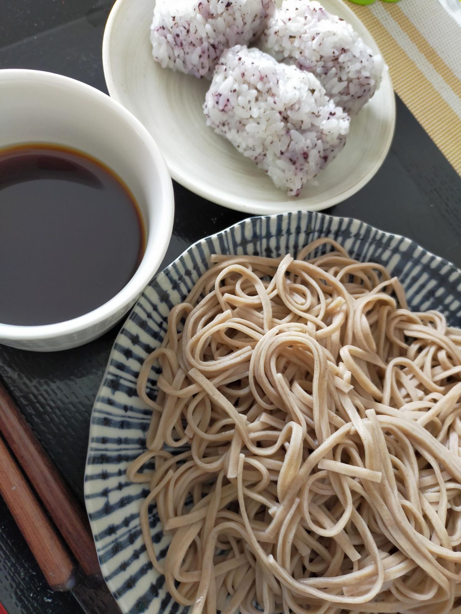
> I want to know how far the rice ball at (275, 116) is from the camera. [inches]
10.6 inches.
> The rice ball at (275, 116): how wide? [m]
0.045 metres.
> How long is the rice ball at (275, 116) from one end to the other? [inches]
2.5 inches.
